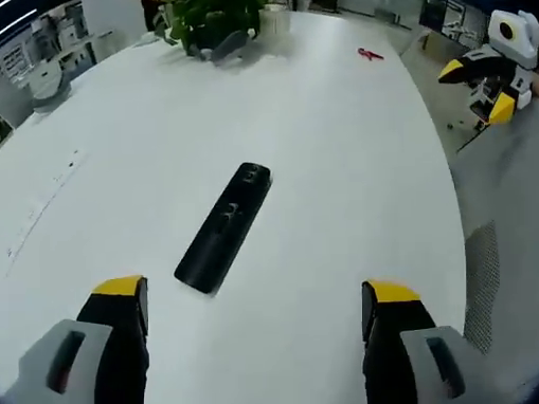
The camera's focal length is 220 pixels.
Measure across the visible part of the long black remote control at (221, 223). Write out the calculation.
True size ≈ 4.1 cm
Edge pixels: (208, 216), (245, 236)
Size in the image = √((245 - 208)² + (236 - 216)²) = 42 px
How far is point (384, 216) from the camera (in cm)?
22.0
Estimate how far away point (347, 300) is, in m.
0.17
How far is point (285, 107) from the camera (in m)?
0.36
